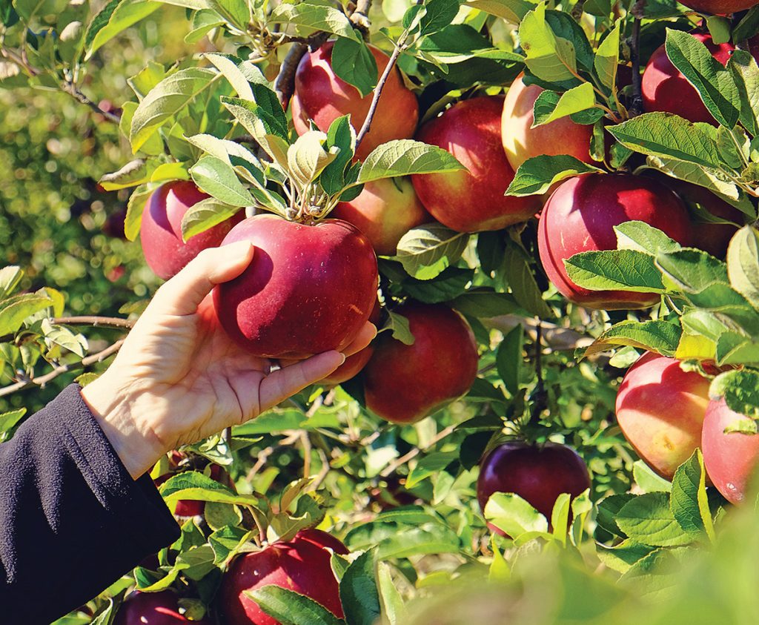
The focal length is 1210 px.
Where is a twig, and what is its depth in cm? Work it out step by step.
Position in the image: (379, 92)
Edge pixels: (356, 151), (405, 32)
Size in pixels = sqrt((405 - 356)^2 + (151 - 32)^2) = 129 px
True size ≈ 6.9 cm
Depth = focal length * true size / size in pixels = 1210 * 6.9 / 129 = 64.7 cm
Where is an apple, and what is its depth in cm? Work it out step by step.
Position in the image: (298, 288)
Edge pixels: (219, 321), (374, 256)
Size in pixels = sqrt((374 - 219)^2 + (321 - 256)^2) = 168 px
True size ≈ 8.6 cm
Depth = focal length * true size / size in pixels = 1210 * 8.6 / 168 = 61.9 cm
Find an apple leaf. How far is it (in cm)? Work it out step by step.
Position in the image: (406, 160)
Edge pixels: (361, 164), (453, 157)
Size in pixels = sqrt((453 - 361)^2 + (164 - 157)^2) = 92 px
True size ≈ 4.8 cm
Depth = focal length * true size / size in pixels = 1210 * 4.8 / 92 = 63.1 cm
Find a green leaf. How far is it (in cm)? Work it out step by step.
Position in the image: (668, 139)
Edge pixels: (608, 126), (717, 151)
Size in pixels = sqrt((717 - 608)^2 + (151 - 126)^2) = 112 px
True size ≈ 5.3 cm
Depth = focal length * true size / size in pixels = 1210 * 5.3 / 112 = 57.3 cm
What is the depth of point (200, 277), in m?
0.64
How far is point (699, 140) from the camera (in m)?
0.59
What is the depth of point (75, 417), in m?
0.68
